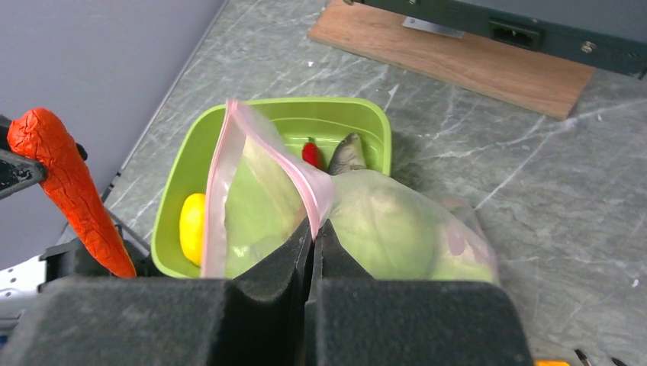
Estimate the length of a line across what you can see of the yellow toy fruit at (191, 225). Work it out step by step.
Actual size: about 10.3 cm
Opposite edges: (189, 259), (194, 194)
Size in pixels = sqrt((194 - 189)^2 + (259 - 194)^2) = 65 px
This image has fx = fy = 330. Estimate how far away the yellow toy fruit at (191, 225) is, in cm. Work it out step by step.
Distance = focal length * actual size / size in pixels = 330 * 10.3 / 65 = 52.3 cm
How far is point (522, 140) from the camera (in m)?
0.412
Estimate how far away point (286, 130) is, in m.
0.547
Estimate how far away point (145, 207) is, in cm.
65.1
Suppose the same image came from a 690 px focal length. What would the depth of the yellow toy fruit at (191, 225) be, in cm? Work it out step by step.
Distance = focal length * actual size / size in pixels = 690 * 10.3 / 65 = 109.3 cm
